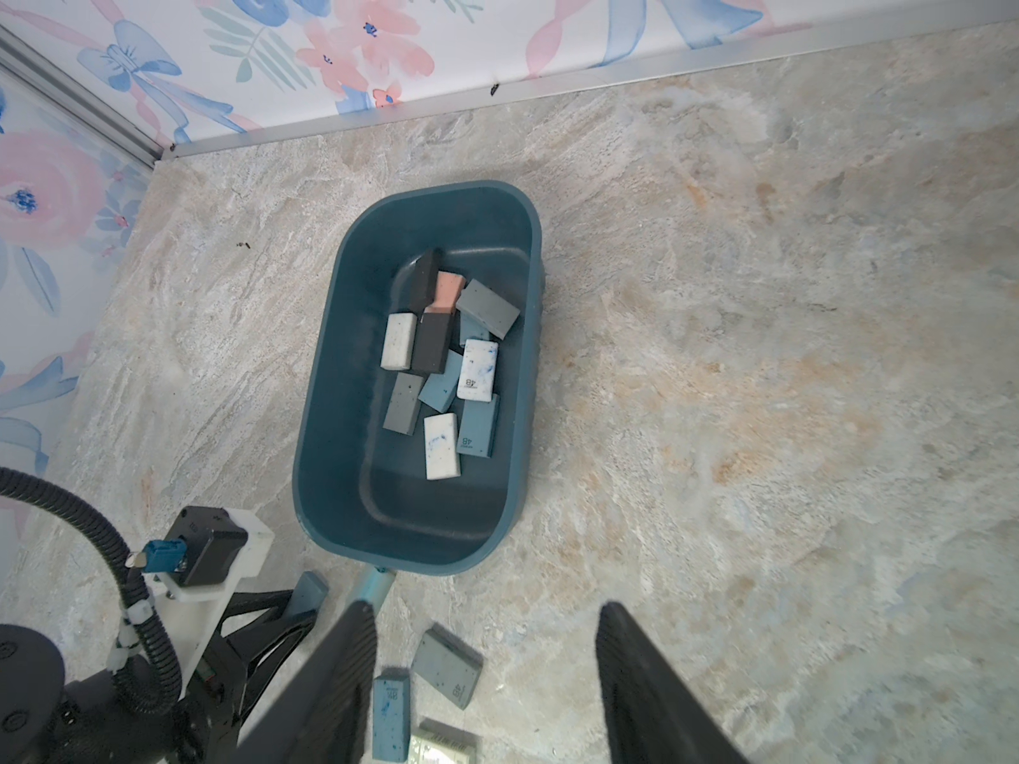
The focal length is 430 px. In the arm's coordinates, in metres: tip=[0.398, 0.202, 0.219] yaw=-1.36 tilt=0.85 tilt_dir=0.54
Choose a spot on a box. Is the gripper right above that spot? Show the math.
Box: pixel (328, 430)
Spot straight below the gripper: (601, 570)
Error right in the picture ≈ -0.186 m
Error up in the picture ≈ 0.088 m
Picture right, in the arm's axes = (cos(yaw), sin(yaw)) = (cos(-1.36), sin(-1.36)) = (0.209, -0.978)
Picture up, in the arm's axes = (-sin(yaw), cos(yaw)) = (0.978, 0.209)
Move = error right * picture right + error up * picture up = -0.186 * (0.209, -0.978) + 0.088 * (0.978, 0.209) = (0.047, 0.200) m
Goal = tip + move = (0.398, 0.202) + (0.047, 0.200) = (0.445, 0.402) m
Distance to move = sqrt(0.047^2 + 0.200^2) = 0.205 m
Lined up (within 0.02 m)? 0.205 >= 0.02, so no
